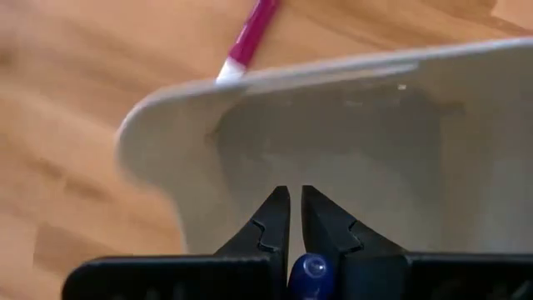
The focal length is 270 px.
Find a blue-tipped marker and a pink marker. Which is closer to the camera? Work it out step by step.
Blue-tipped marker: pixel (311, 279), depth ≈ 6.4 cm
Pink marker: pixel (243, 49), depth ≈ 15.0 cm
Compare the depths: 6.4 < 15.0
Closer: blue-tipped marker
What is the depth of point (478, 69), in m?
0.138
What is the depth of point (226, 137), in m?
0.164
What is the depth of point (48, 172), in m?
0.187
